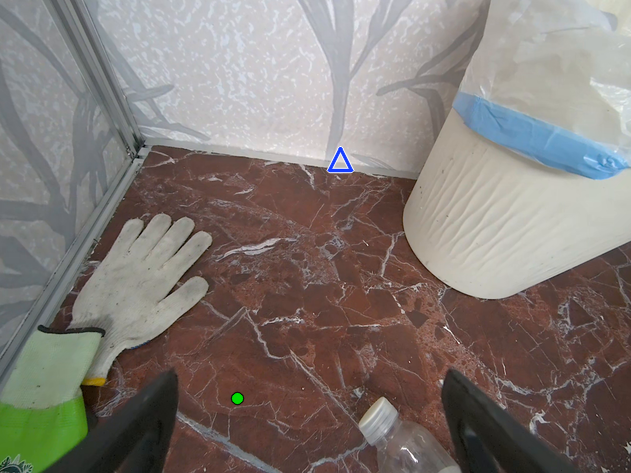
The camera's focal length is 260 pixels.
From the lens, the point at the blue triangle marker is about 55.3 cm away.
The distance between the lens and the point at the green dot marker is 29.5 cm.
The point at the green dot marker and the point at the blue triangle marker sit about 43.2 cm from each other.
